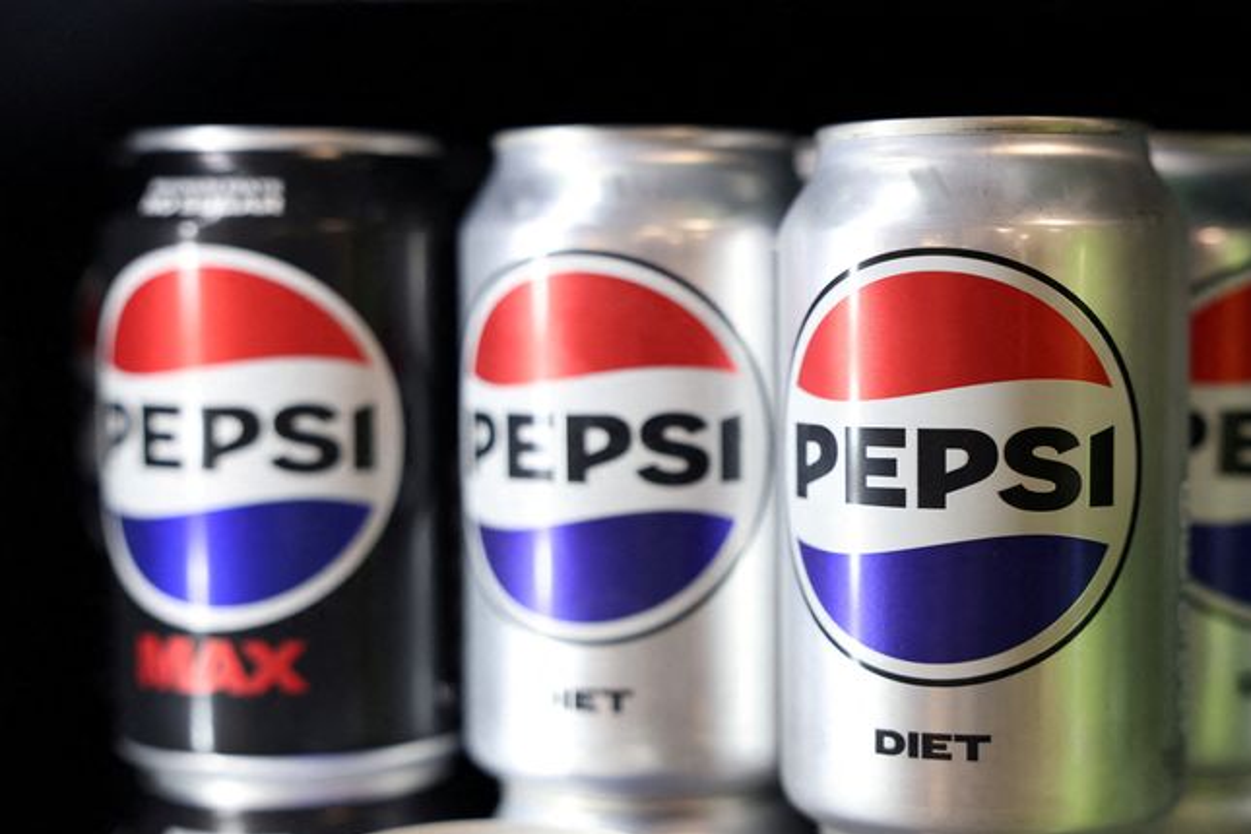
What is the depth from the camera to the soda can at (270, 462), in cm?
55.4
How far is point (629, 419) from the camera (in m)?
0.535
